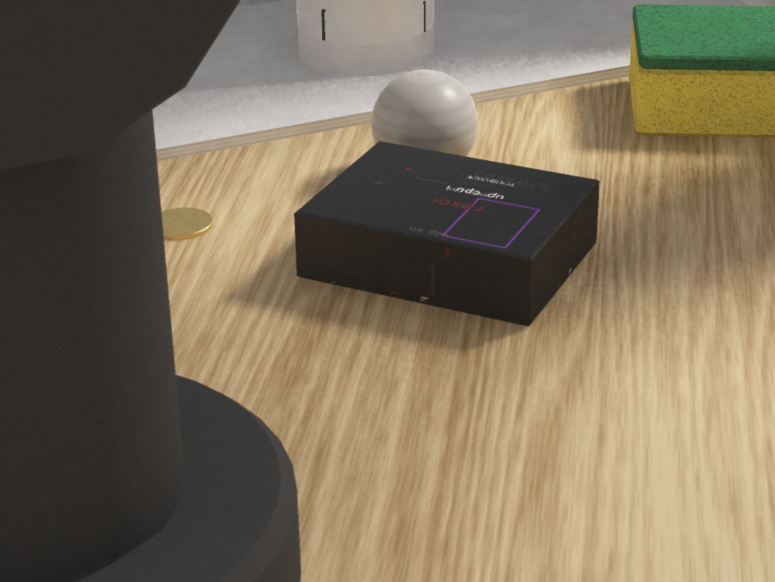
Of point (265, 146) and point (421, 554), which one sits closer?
point (421, 554)

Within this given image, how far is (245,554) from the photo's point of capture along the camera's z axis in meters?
0.406

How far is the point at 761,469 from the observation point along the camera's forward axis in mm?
495

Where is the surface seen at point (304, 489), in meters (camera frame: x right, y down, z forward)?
(-0.024, 0.058, 0.490)

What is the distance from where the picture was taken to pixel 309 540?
468 mm

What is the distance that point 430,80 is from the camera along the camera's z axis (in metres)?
0.657

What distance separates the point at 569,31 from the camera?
0.810 metres

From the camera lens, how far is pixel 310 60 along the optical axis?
0.772 metres

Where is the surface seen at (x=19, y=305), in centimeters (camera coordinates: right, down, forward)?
(-7.9, 0.3, 36.3)

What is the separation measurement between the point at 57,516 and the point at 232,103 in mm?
371

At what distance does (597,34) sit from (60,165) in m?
0.493

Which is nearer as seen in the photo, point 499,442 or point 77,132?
point 77,132

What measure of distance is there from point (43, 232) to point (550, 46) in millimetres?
471

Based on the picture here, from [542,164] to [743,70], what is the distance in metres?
0.092

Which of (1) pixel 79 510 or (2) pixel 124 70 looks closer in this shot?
(2) pixel 124 70

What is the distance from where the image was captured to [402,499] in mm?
485

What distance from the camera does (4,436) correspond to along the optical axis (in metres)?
0.376
